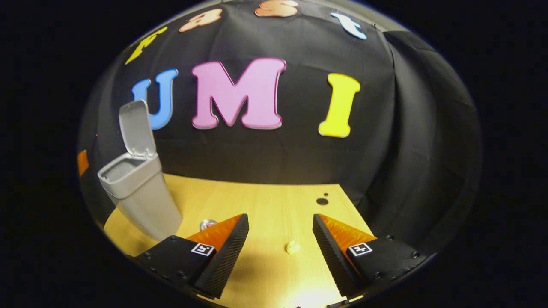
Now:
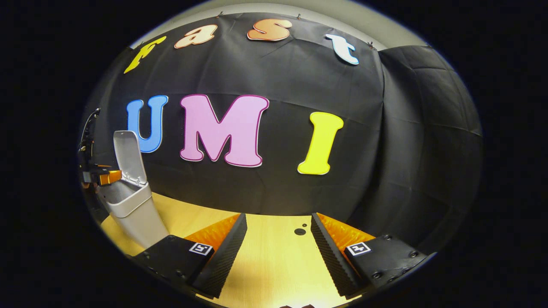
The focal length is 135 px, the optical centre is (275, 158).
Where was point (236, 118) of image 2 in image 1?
[253, 80]
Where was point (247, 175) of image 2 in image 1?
[266, 139]
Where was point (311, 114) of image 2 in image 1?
[329, 75]
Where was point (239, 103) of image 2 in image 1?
[254, 66]
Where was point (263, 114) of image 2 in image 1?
[281, 75]
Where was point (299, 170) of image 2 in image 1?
[320, 131]
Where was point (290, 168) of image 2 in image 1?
[310, 129]
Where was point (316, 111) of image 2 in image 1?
[333, 72]
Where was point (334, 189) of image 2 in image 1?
[354, 155]
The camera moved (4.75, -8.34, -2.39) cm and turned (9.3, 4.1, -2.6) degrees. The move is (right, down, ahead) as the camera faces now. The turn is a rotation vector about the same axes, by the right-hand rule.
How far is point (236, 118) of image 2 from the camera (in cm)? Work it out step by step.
Match in image 1: (253, 80)
Lens distortion: too large to triangulate
Depth by eye: about 47.2 cm
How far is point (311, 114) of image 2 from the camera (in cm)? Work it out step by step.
Match in image 1: (329, 75)
Lens distortion: too large to triangulate
Depth by eye: about 49.9 cm
